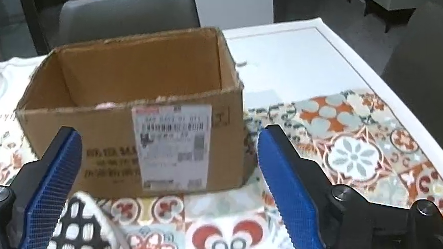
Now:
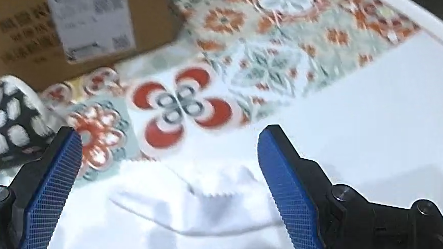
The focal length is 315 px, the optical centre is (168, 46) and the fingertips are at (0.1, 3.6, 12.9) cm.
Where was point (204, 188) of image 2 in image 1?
out of view
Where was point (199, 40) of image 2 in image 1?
[264, 191]
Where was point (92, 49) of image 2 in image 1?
[167, 184]
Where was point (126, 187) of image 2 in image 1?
out of view
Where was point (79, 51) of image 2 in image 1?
[156, 183]
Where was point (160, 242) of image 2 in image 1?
out of view
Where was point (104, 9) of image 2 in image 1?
[186, 159]
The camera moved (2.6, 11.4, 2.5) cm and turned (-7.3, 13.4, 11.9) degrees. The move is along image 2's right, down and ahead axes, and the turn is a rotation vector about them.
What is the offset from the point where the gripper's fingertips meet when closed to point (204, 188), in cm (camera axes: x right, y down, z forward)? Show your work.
In image 1: out of view, so can't triangulate
Depth: about 20.7 cm
Right of the camera: about 2.5 cm
Down from the camera: about 10.1 cm
From the fingertips = (right, down, depth) - fingertips = (2.5, 10.1, 20.7) - (0.1, 3.6, 12.9) = (2.4, 6.5, 7.8) cm
Would the fingertips close on that exact spot? no
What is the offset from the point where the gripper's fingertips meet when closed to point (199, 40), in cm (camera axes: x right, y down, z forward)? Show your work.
In image 1: (264, 191)
Lens distortion: too large to triangulate
Depth: about 34.4 cm
Right of the camera = (x - centre x) * depth / focal length = (199 - 168) * 34.4 / 315 = 3.4 cm
Down from the camera = (y - centre y) * depth / focal length = (40 - 46) * 34.4 / 315 = -0.7 cm
From the fingertips = (right, down, depth) - fingertips = (3.4, -0.7, 34.4) - (0.1, 3.6, 12.9) = (3.3, -4.3, 21.5) cm
Would the fingertips close on that exact spot? no
